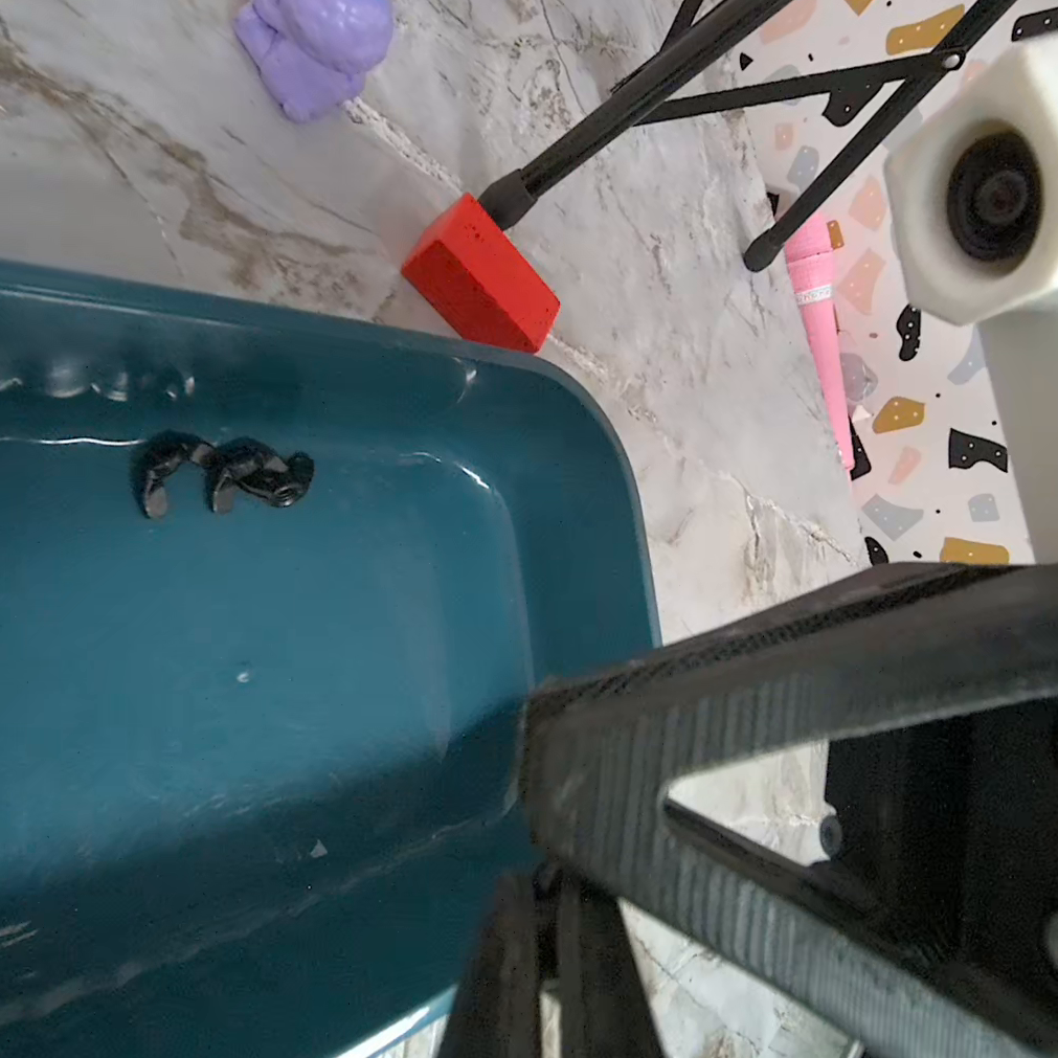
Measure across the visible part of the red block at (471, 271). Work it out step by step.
Physical size ≈ 5.8 cm
Edge pixels: (430, 226), (539, 346)
Apparent size = √((539 - 430)² + (346 - 226)²) = 162 px
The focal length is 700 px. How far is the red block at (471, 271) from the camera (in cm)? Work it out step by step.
Depth = focal length × physical size / apparent size = 700 × 5.8 / 162 = 25.1 cm
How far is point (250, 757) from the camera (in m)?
0.205
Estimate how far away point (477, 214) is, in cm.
26.6
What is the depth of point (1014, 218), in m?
0.099
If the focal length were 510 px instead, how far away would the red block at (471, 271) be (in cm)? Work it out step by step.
Depth = focal length × physical size / apparent size = 510 × 5.8 / 162 = 18.3 cm
